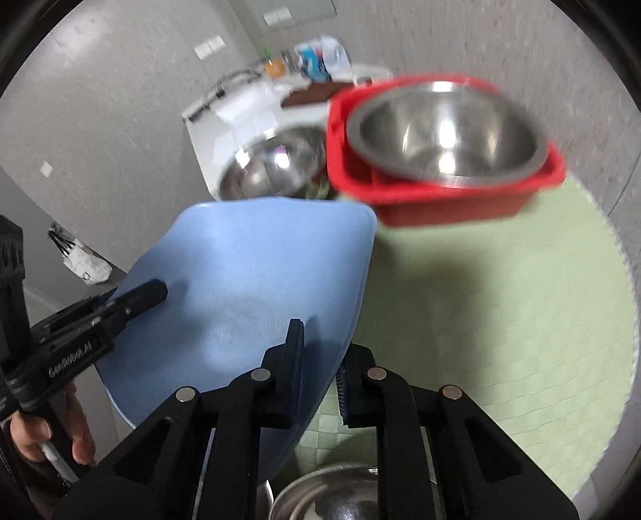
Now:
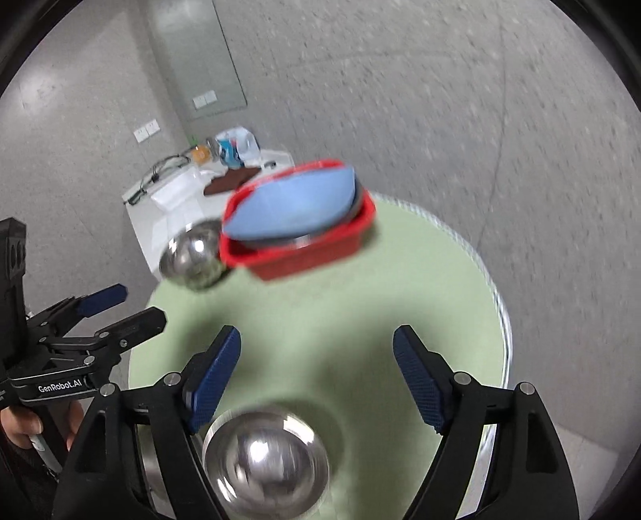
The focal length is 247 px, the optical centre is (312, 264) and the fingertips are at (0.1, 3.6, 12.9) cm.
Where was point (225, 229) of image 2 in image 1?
[336, 138]
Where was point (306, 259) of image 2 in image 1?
[457, 209]
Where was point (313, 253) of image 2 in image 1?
[469, 202]
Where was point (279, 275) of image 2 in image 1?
[412, 222]
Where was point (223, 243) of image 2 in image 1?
[335, 158]
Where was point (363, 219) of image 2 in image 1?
[550, 175]
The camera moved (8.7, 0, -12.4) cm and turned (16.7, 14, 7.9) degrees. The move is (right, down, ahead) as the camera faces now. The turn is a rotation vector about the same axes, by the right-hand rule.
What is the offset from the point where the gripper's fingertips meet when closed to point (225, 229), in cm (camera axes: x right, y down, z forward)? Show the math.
Match in image 1: (336, 138)
Lens distortion: too large to triangulate
Estimated depth ≈ 32.5 cm
Right of the camera ≈ -12.1 cm
Down from the camera ≈ -5.0 cm
From the fingertips = (right, down, depth) - fingertips = (-12.1, -5.0, 32.5) - (0.1, 3.6, 12.9) = (-12.2, -8.6, 19.6) cm
Would the fingertips close on that exact spot? no
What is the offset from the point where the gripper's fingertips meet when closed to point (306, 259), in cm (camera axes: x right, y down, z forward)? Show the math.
Match in image 1: (457, 209)
Lens distortion: too large to triangulate
Estimated depth ≈ 34.2 cm
Right of the camera = (x - centre x) * depth / focal length = (306 - 312) * 34.2 / 247 = -0.8 cm
Down from the camera = (y - centre y) * depth / focal length = (259 - 264) * 34.2 / 247 = -0.7 cm
From the fingertips = (right, down, depth) - fingertips = (-0.8, -0.7, 34.2) - (0.1, 3.6, 12.9) = (-0.9, -4.3, 21.3) cm
Would the fingertips close on that exact spot? no
